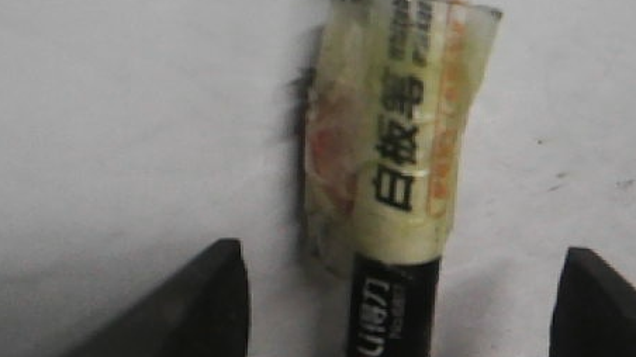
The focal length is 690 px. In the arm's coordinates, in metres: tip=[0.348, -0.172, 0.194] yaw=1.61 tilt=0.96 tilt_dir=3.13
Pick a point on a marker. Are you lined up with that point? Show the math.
Marker: pixel (408, 141)
Where the gripper would land, going straight down: (399, 294)
Offset right in the image ≈ -0.003 m
Offset up in the image ≈ 0.009 m
Image right, in the arm's axes = (cos(yaw), sin(yaw)) = (cos(1.61), sin(1.61)) = (-0.039, 0.999)
Image up, in the arm's axes = (-sin(yaw), cos(yaw)) = (-0.999, -0.039)
Move = offset right × image right + offset up × image up = -0.003 × (-0.039, 0.999) + 0.009 × (-0.999, -0.039) = (-0.009, -0.003) m
Target = tip + move = (0.348, -0.172) + (-0.009, -0.003) = (0.339, -0.175) m
Length of the move = √((-0.009)² + (-0.003)²) = 0.009 m
Lined up (within 0.02 m)? 0.009 < 0.02, so yes
